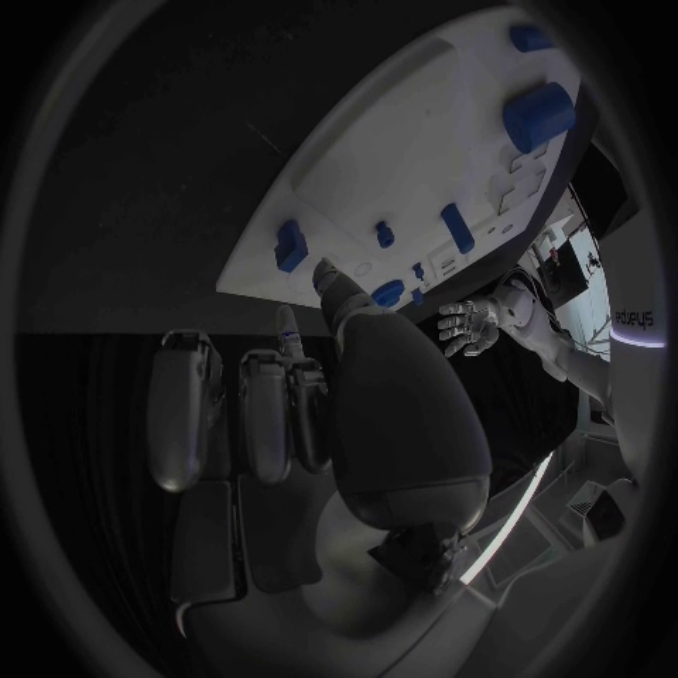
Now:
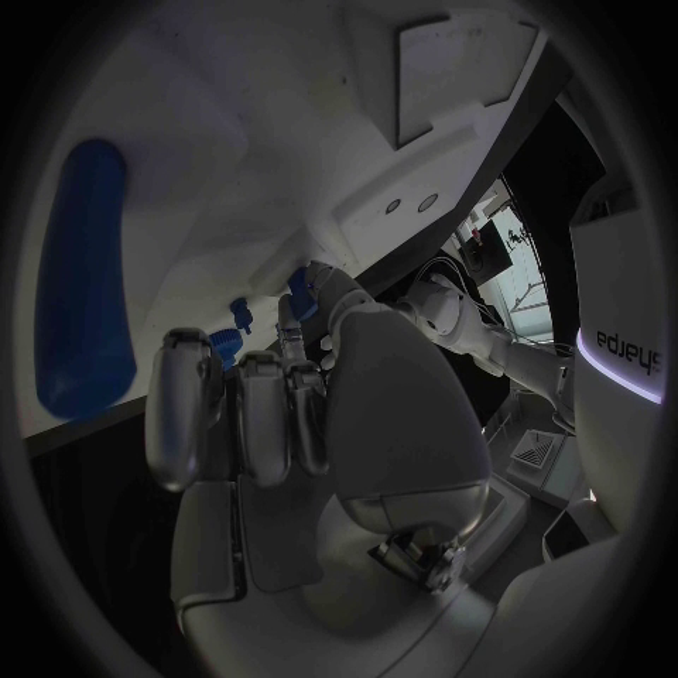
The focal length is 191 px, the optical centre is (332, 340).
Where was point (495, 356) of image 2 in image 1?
[560, 360]
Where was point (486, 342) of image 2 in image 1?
[553, 345]
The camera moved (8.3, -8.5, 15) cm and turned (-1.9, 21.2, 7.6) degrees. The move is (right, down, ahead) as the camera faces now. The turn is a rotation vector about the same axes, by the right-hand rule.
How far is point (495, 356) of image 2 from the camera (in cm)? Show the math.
Match in image 1: (560, 360)
Lens distortion: too large to triangulate
Depth by eye ~ 41.4 cm
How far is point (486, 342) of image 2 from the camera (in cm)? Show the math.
Match in image 1: (553, 345)
Lens distortion: too large to triangulate
Depth by eye ~ 40.4 cm
